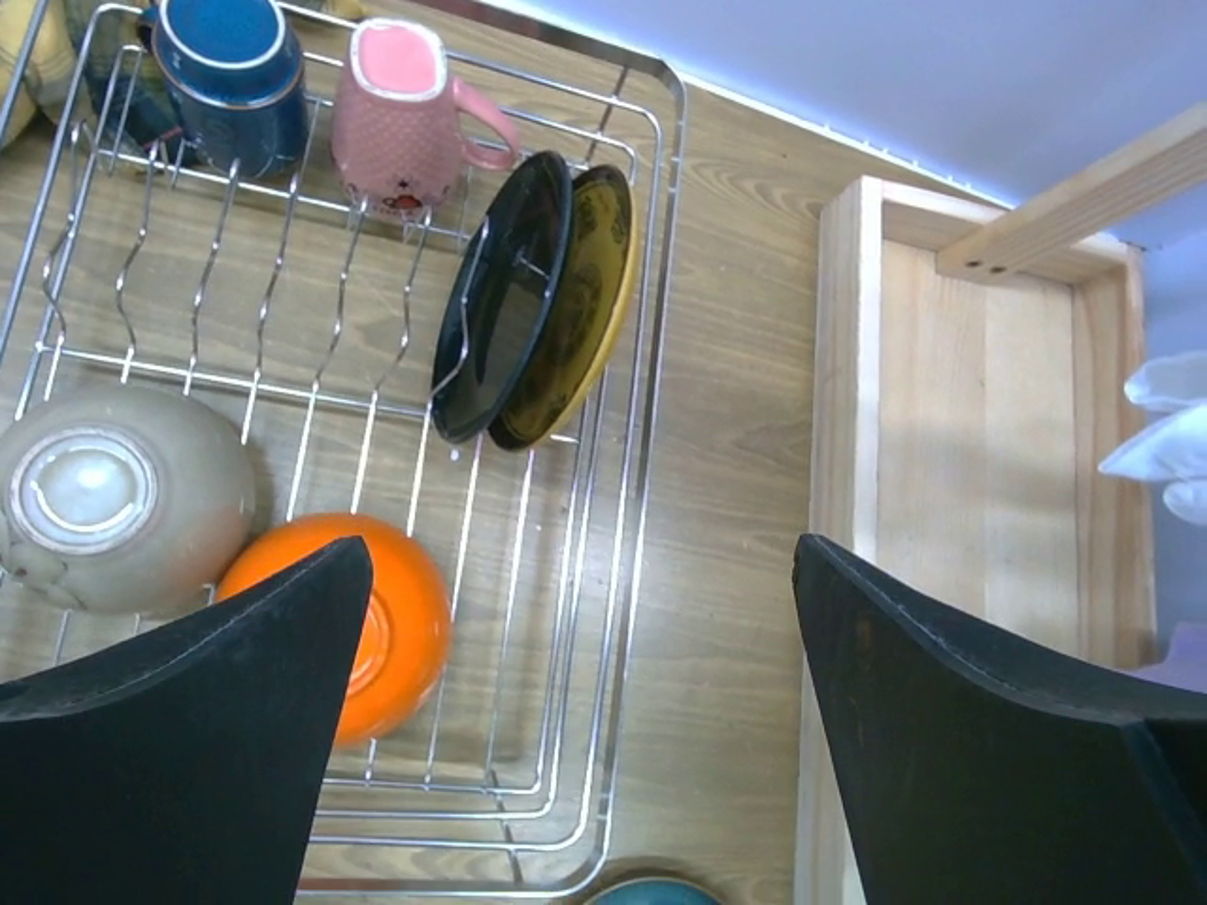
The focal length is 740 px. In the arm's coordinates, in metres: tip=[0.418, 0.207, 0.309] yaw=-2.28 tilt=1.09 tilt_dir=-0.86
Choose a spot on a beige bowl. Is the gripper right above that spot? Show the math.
Beige bowl: pixel (114, 494)
Where the gripper would land: (464, 589)
Gap right in the picture ≈ -0.152 m
Gap up in the picture ≈ 0.037 m
Picture right, in the arm's axes = (cos(yaw), sin(yaw)) = (cos(-2.28), sin(-2.28)) = (-0.651, -0.759)
Picture up, in the arm's axes = (-sin(yaw), cos(yaw)) = (0.759, -0.651)
Move = gap right × picture right + gap up × picture up = -0.152 × (-0.651, -0.759) + 0.037 × (0.759, -0.651) = (0.127, 0.091) m
Target = tip + move = (0.418, 0.207) + (0.127, 0.091) = (0.545, 0.298) m
Length of the move = √(0.127² + 0.091²) = 0.156 m
Lined up (within 0.02 m)? 0.156 ≥ 0.02, so no
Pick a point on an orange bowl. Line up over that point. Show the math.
Orange bowl: pixel (387, 613)
Where the gripper would land: (464, 589)
Gap right in the picture ≈ -0.041 m
Gap up in the picture ≈ -0.012 m
Picture right, in the arm's axes = (cos(yaw), sin(yaw)) = (cos(-2.28), sin(-2.28)) = (-0.651, -0.759)
Picture up, in the arm's axes = (-sin(yaw), cos(yaw)) = (0.759, -0.651)
Move = gap right × picture right + gap up × picture up = -0.041 × (-0.651, -0.759) + (-0.012) × (0.759, -0.651) = (0.018, 0.039) m
Target = tip + move = (0.418, 0.207) + (0.018, 0.039) = (0.436, 0.246) m
Length of the move = √(0.018² + 0.039²) = 0.043 m
Lined up before moving (within 0.02 m)? 0.043 ≥ 0.02, so no
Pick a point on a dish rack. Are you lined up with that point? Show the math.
Dish rack: pixel (651, 378)
Where the gripper would land: (464, 589)
Gap right in the picture ≈ 0.100 m
Gap up in the picture ≈ 0.119 m
Picture right, in the arm's axes = (cos(yaw), sin(yaw)) = (cos(-2.28), sin(-2.28)) = (-0.651, -0.759)
Picture up, in the arm's axes = (-sin(yaw), cos(yaw)) = (0.759, -0.651)
Move = gap right × picture right + gap up × picture up = 0.100 × (-0.651, -0.759) + 0.119 × (0.759, -0.651) = (0.025, -0.153) m
Target = tip + move = (0.418, 0.207) + (0.025, -0.153) = (0.443, 0.054) m
Length of the move = √(0.025² + (-0.153)²) = 0.155 m
Lined up (within 0.02 m)? 0.155 ≥ 0.02, so no
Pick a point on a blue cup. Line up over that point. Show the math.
Blue cup: pixel (227, 66)
Where the gripper would land: (464, 589)
Gap right in the picture ≈ -0.119 m
Gap up in the picture ≈ 0.225 m
Picture right, in the arm's axes = (cos(yaw), sin(yaw)) = (cos(-2.28), sin(-2.28)) = (-0.651, -0.759)
Picture up, in the arm's axes = (-sin(yaw), cos(yaw)) = (0.759, -0.651)
Move = gap right × picture right + gap up × picture up = -0.119 × (-0.651, -0.759) + 0.225 × (0.759, -0.651) = (0.248, -0.056) m
Target = tip + move = (0.418, 0.207) + (0.248, -0.056) = (0.666, 0.151) m
Length of the move = √(0.248² + (-0.056)²) = 0.254 m
Lined up before moving (within 0.02 m)? 0.254 ≥ 0.02, so no
